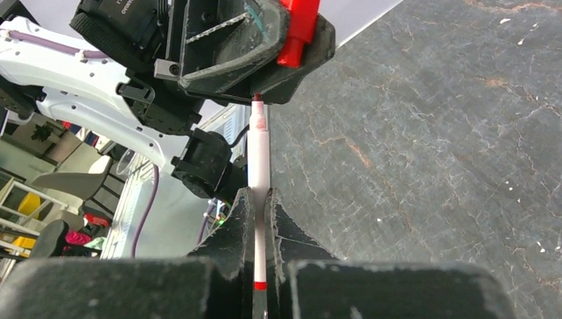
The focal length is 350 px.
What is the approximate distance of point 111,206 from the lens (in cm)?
303.1

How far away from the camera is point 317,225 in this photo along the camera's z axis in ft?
1.51

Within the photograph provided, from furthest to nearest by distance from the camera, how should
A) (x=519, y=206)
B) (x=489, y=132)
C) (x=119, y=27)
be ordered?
(x=489, y=132) > (x=519, y=206) > (x=119, y=27)

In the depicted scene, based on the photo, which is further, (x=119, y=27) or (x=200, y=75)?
(x=119, y=27)

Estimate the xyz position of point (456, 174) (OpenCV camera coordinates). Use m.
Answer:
(0.183, 0.016, 0.371)

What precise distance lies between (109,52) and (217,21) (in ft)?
0.39

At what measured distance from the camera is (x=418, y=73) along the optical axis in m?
0.48

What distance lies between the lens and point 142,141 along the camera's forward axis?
46.9 cm

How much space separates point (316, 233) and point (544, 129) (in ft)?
0.87

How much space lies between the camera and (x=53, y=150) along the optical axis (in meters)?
5.65

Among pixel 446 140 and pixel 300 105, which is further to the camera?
pixel 300 105

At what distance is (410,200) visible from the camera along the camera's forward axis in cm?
39.0

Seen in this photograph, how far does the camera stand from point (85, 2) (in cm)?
23.6

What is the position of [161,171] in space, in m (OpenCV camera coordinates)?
(-0.317, 0.032, 0.912)

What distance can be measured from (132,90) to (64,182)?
2.71 m

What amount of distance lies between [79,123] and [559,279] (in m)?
0.54

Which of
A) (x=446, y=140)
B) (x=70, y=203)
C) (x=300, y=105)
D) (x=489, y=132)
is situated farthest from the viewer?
(x=70, y=203)

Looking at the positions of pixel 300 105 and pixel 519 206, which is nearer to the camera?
pixel 519 206

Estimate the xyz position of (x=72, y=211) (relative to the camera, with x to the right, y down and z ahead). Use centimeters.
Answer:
(-245.2, 61.6, 396.8)

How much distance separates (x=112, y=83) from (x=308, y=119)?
13.31 inches

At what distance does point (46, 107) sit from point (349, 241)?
417 mm

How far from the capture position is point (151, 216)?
2.661 feet

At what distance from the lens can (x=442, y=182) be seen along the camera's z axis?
377 millimetres
